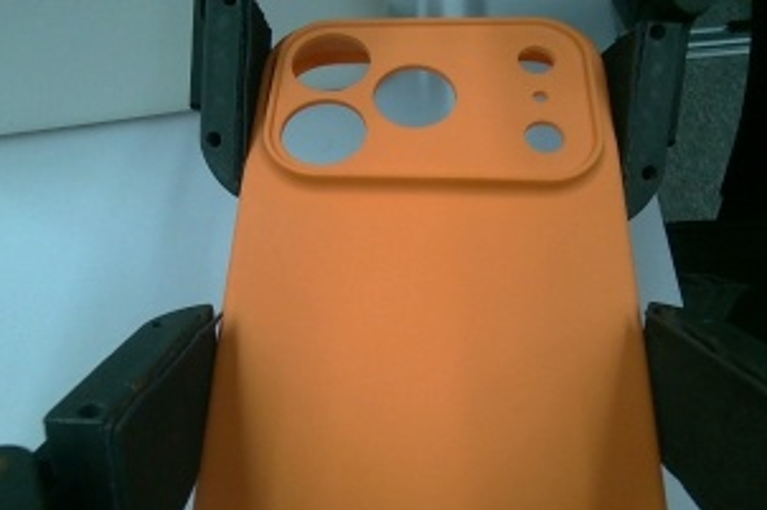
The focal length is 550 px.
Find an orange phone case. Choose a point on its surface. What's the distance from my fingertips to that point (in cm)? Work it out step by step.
Where the fingertips would meet: at (415, 341), depth: about 11.4 cm
Orange phone case: at (430, 470), depth: about 7.9 cm
Ahead = object depth - fingertip depth = 7.9 - 11.4 = -3.5 cm
Right of the fingertips: about -0.1 cm
Down from the fingertips: about 1.6 cm
Total distance = sqrt(ahead^2 + right^2 + down^2) = sqrt((-3.5)^2 + (-0.1)^2 + 1.6^2) = 3.8 cm
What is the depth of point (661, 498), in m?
0.078
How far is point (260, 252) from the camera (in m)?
0.094
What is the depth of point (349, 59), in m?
0.117
